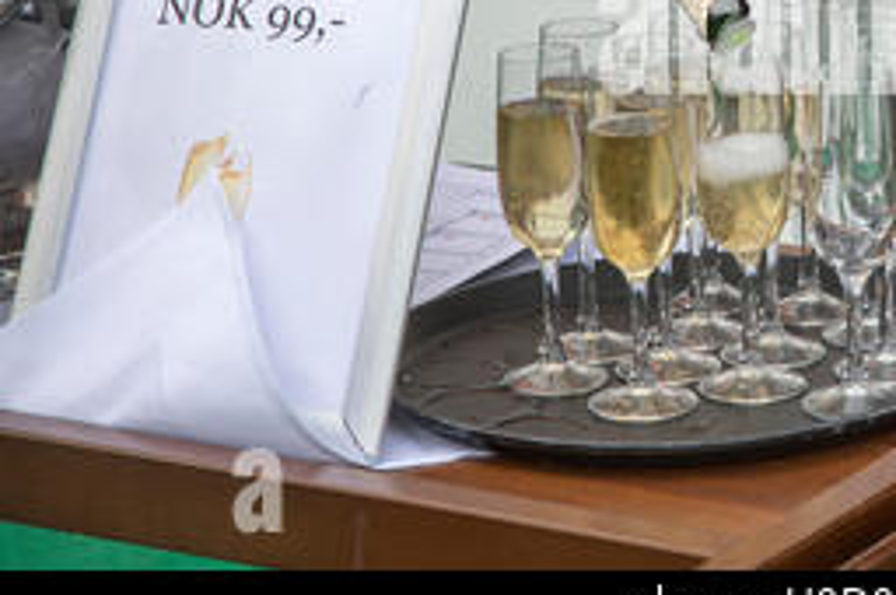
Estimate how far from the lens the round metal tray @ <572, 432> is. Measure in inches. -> 62.9 inches
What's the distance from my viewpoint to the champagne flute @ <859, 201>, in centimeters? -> 164.8 centimeters
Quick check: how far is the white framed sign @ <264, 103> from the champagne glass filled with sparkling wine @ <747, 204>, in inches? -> 10.2 inches
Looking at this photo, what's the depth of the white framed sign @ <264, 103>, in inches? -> 66.3 inches
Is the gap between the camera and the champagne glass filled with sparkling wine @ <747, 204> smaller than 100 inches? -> yes
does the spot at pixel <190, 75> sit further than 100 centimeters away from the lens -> yes
